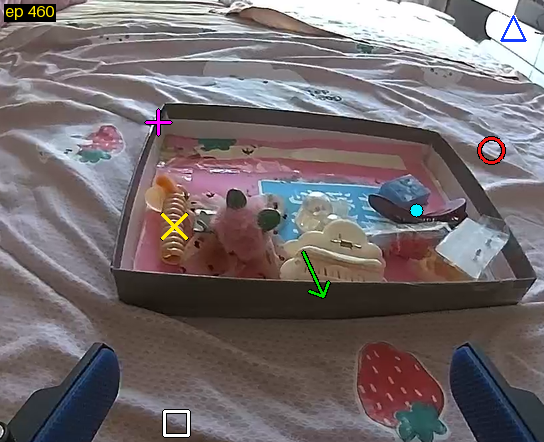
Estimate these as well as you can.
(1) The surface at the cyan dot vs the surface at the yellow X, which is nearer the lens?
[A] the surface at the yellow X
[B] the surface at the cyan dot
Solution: [A]
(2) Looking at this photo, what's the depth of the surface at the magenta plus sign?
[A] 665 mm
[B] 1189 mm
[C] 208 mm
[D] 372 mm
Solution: [D]
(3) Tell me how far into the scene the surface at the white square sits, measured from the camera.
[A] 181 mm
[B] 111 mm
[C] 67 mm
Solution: [A]
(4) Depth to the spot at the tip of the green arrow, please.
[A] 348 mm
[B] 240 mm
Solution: [B]
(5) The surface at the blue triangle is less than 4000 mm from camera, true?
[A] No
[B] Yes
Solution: [B]
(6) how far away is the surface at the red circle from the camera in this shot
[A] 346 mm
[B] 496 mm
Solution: [B]
